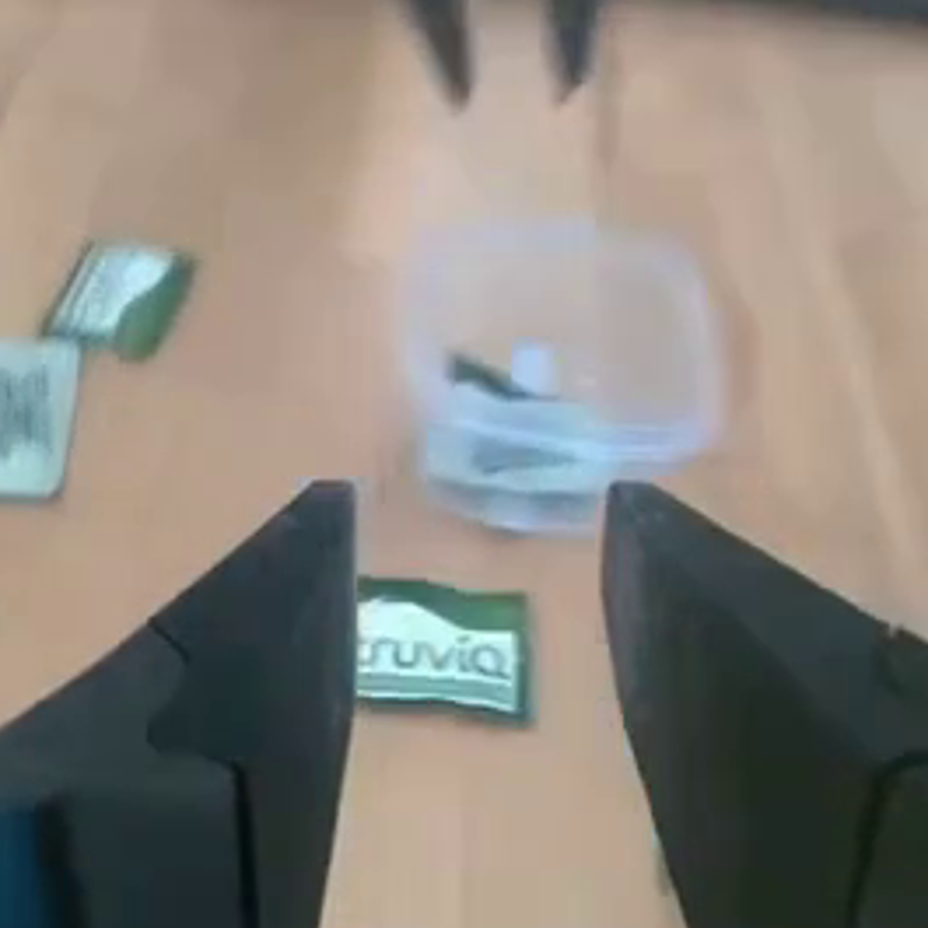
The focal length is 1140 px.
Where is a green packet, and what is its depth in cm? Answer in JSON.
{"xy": [446, 653], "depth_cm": 30.0}
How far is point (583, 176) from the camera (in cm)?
46.6
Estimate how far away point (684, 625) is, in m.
0.084
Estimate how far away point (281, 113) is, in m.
0.473
